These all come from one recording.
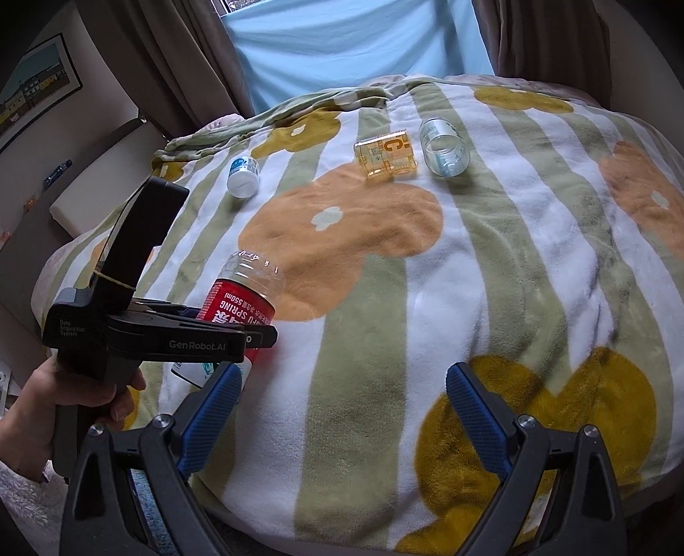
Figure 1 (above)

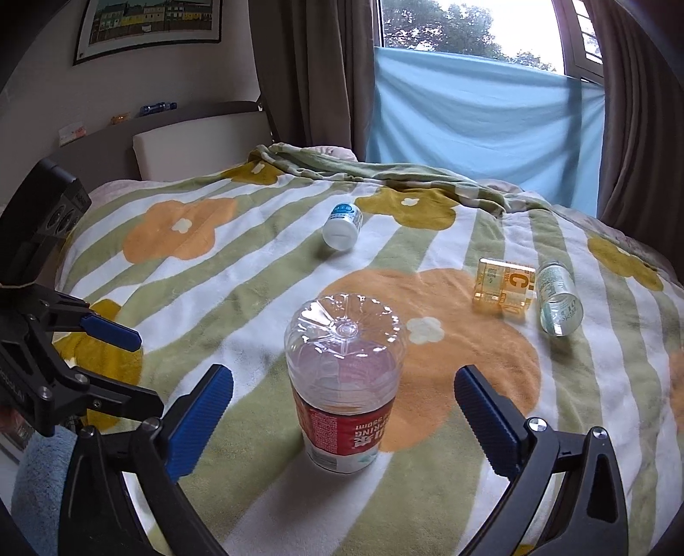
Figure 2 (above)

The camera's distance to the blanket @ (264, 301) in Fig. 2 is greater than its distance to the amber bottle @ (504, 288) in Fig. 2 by 6.2 cm.
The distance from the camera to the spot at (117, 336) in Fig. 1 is 10.2 cm.
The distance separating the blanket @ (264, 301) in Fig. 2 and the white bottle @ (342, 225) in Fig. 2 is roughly 18.7 cm.
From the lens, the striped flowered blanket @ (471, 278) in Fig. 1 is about 20.9 cm away.
